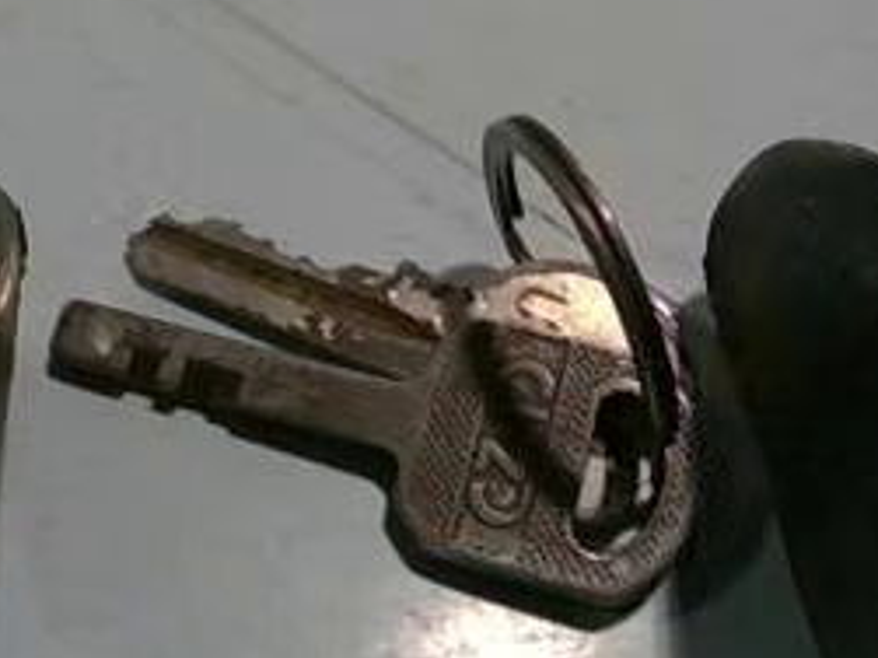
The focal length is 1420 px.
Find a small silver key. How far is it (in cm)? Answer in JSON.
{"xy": [480, 386], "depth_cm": 10.7}
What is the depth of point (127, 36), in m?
0.131
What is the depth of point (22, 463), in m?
0.109
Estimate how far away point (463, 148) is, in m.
0.123
